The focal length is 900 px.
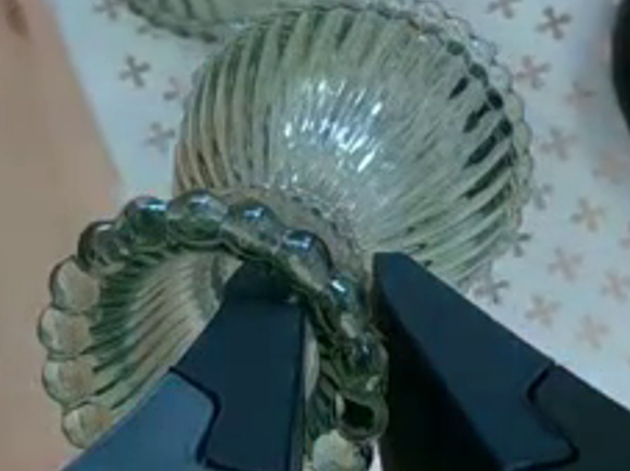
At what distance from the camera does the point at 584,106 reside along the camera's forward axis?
0.631 feet

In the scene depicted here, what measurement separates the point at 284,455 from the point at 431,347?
22 millimetres

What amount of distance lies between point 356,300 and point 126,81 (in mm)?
121

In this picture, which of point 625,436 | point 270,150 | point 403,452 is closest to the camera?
point 625,436

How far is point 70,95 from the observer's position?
0.342 meters

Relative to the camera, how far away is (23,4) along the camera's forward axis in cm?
33.9

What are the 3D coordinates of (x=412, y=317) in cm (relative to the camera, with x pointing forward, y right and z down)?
(8.8, 0.9, 0.8)

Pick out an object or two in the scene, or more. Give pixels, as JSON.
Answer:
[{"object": "pale green glass holder", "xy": [326, 198]}]

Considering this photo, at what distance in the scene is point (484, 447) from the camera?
0.220ft

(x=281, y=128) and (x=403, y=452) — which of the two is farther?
(x=281, y=128)

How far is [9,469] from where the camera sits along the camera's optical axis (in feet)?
1.207

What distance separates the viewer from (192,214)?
0.105 metres

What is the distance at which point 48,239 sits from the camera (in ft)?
1.152

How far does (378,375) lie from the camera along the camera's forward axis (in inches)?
3.69

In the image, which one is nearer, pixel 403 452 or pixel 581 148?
pixel 403 452

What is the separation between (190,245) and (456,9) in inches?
4.27

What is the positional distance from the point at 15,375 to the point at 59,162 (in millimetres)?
88

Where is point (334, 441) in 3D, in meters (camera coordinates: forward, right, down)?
(0.097, 0.002, 0.021)
